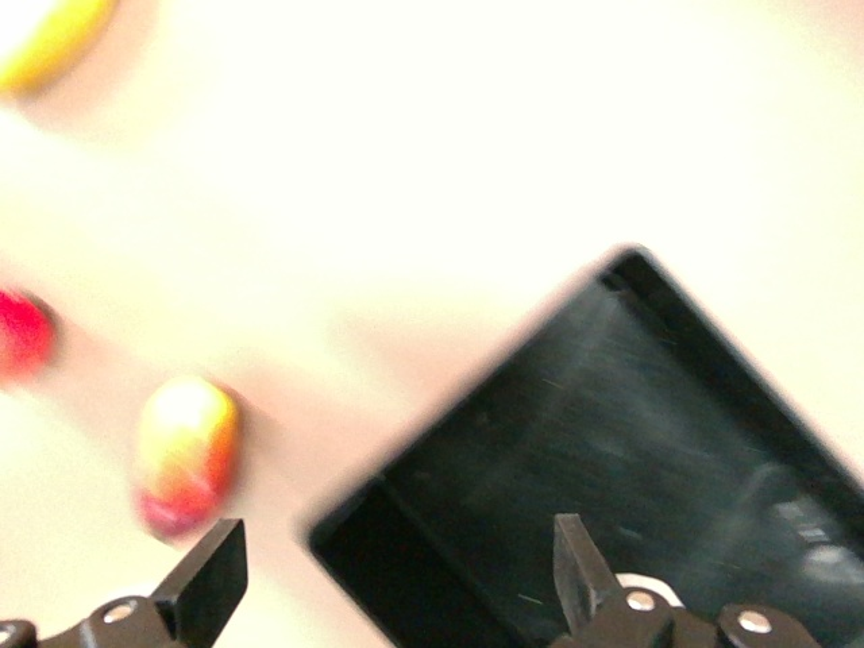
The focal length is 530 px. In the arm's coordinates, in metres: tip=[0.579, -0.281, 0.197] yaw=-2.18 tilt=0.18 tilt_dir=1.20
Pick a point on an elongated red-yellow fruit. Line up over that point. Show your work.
Elongated red-yellow fruit: at (191, 419)
Where the gripper would land: (474, 379)
Offset right in the image ≈ -0.198 m
Offset up in the image ≈ -0.025 m
Image right, in the arm's axes = (cos(yaw), sin(yaw)) = (cos(-2.18), sin(-2.18)) = (-0.572, -0.820)
Image up, in the arm's axes = (-sin(yaw), cos(yaw)) = (0.820, -0.572)
Move = offset right × image right + offset up × image up = -0.198 × (-0.572, -0.820) + (-0.025) × (0.820, -0.572) = (0.093, 0.177) m
New position = tip + move = (0.579, -0.281) + (0.093, 0.177) = (0.672, -0.104) m
Distance to move = √(0.093² + 0.177²) = 0.200 m
Lined up before the move (within 0.02 m)? 0.200 ≥ 0.02, so no
